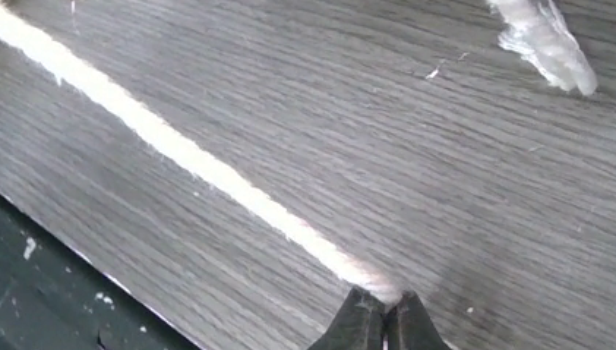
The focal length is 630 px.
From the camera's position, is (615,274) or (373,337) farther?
(615,274)

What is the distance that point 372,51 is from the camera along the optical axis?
0.683 ft

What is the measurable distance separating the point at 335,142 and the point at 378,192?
0.02m

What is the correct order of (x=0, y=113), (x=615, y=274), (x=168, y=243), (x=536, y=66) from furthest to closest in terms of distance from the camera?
(x=0, y=113)
(x=168, y=243)
(x=536, y=66)
(x=615, y=274)

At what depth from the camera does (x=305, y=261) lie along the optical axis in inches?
8.13

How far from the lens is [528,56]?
0.18 m

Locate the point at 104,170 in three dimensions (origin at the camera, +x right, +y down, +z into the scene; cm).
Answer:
(-8.2, -0.1, 27.5)

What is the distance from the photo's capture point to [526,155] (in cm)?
17.0

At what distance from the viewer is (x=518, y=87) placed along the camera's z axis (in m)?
0.18

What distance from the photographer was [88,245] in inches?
10.68

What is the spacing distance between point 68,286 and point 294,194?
0.12 metres

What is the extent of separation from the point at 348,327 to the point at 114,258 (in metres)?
0.17

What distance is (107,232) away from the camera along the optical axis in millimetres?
266

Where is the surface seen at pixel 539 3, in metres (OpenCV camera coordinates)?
(0.066, -0.049, 0.177)

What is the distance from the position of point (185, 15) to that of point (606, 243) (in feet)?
0.61

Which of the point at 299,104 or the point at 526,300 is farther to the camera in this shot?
the point at 299,104

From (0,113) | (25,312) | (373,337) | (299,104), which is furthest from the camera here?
(0,113)

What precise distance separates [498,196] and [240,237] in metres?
0.09

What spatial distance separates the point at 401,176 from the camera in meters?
0.19

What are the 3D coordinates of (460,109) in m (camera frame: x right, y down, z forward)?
(0.045, -0.019, 0.186)

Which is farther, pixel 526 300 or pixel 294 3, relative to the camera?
pixel 294 3

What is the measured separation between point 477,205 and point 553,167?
2.4 cm

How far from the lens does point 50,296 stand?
0.28 meters
